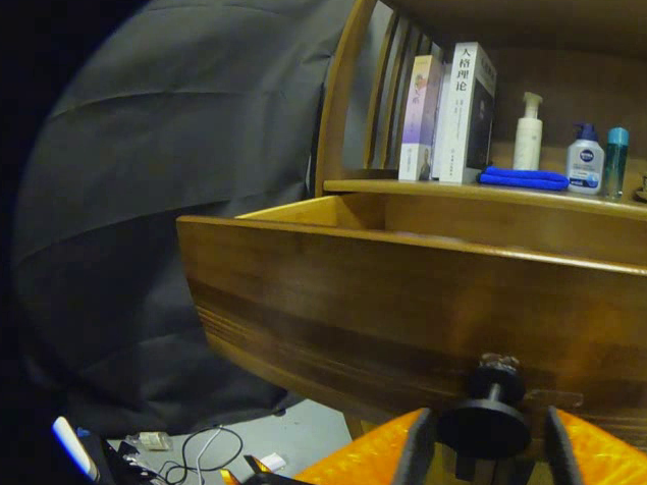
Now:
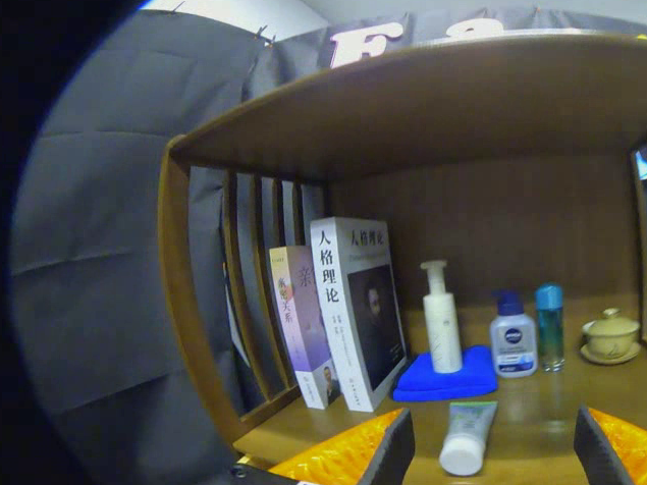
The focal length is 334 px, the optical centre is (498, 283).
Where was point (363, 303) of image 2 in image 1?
[476, 106]
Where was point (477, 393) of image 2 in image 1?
[549, 187]
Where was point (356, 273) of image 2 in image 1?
[479, 83]
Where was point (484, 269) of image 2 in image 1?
[566, 123]
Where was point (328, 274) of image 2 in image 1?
[462, 73]
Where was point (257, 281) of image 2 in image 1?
[390, 82]
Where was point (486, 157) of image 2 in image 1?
[582, 48]
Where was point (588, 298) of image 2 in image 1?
[646, 160]
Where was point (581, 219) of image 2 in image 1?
out of view
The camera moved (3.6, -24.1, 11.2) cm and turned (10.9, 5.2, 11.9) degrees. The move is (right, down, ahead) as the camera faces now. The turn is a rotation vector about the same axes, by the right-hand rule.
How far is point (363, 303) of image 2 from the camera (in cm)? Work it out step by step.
Same point in image 1: (476, 106)
Lens distortion: too large to triangulate
Depth ~ 39.3 cm
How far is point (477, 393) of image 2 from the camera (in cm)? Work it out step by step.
Same point in image 1: (549, 187)
Lens distortion: too large to triangulate
Depth ~ 40.3 cm
